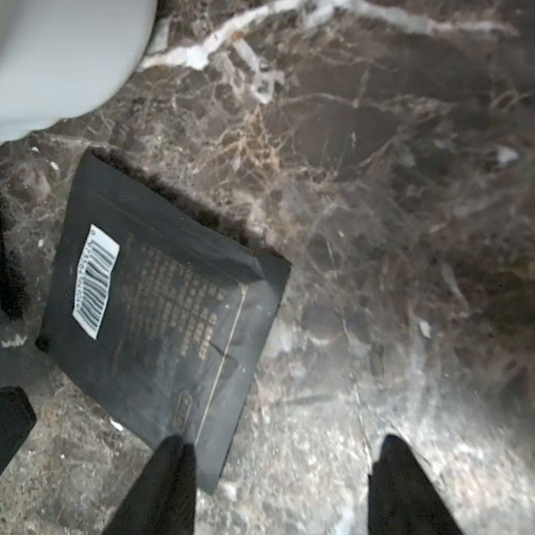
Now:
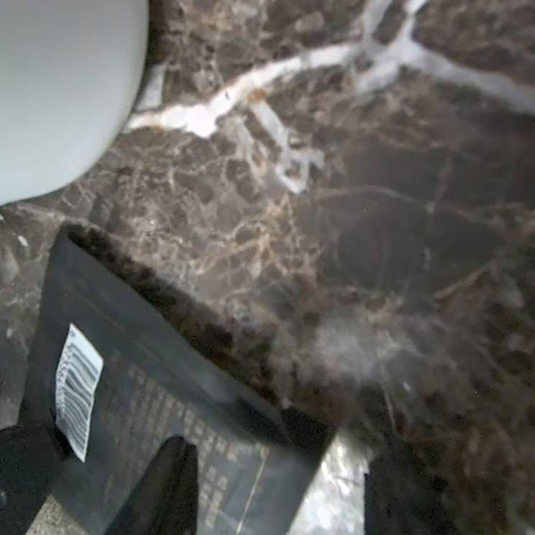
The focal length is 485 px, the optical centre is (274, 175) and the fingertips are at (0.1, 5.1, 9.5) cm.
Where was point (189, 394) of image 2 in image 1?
[188, 257]
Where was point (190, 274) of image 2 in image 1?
[187, 174]
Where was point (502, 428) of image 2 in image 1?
[403, 252]
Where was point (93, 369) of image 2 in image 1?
[110, 256]
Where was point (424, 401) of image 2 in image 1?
[353, 242]
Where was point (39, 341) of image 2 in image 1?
[65, 244]
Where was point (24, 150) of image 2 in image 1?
[73, 65]
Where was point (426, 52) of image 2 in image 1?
out of view
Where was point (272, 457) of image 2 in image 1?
[250, 292]
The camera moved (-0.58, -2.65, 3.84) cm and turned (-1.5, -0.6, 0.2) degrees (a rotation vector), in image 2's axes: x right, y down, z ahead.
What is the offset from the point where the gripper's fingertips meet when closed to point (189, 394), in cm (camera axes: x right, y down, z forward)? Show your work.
Match in image 1: (188, 257)
Lens distortion: small
Corrected for the turn = (188, 257) rotated by (1.5, 0.6, -0.2) degrees = (194, 244)
Shift in y = 244 − 394 = -150 px
Pixels from centre = 244 − 175 = 69 px
Depth = (focal length × move down − pixels from centre × move ahead) ÷ shift = (485 × (-2.65) − 69 × 3.84) ÷ (-150) = (-1285.25 − 264.96) ÷ (-150) = -1550.21 ÷ (-150) = 10.3 cm
Right of the camera ≈ -1.8 cm
Down from the camera ≈ 4.4 cm
Offset = (right, down, depth) − fingertips = (-1.8, 4.4, 10.3) − (0.1, 5.1, 9.5) = (-1.9, -0.7, 0.8) cm
If I closed now, would that point be between the fingertips? maybe
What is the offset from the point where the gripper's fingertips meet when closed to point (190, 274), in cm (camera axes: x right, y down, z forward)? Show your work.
Match in image 1: (187, 174)
Lens distortion: small
Corrected for the turn = (187, 174) rotated by (1.5, 0.6, -0.2) degrees = (192, 162)
Shift in y = 162 − 274 = -112 px
Pixels from centre = 162 − 175 = -13 px
Depth = (focal length × move down − pixels from centre × move ahead) ÷ shift = (485 × (-2.65) − (-13) × 3.84) ÷ (-112) = (-1285.25 − (-49.92)) ÷ (-112) = -1235.33 ÷ (-112) = 11.0 cm
Right of the camera ≈ -1.9 cm
Down from the camera ≈ 2.1 cm
Offset = (right, down, depth) − fingertips = (-1.9, 2.1, 11.0) − (0.1, 5.1, 9.5) = (-2.0, -3.0, 1.5) cm
If I closed now, would that point be between the fingertips? no
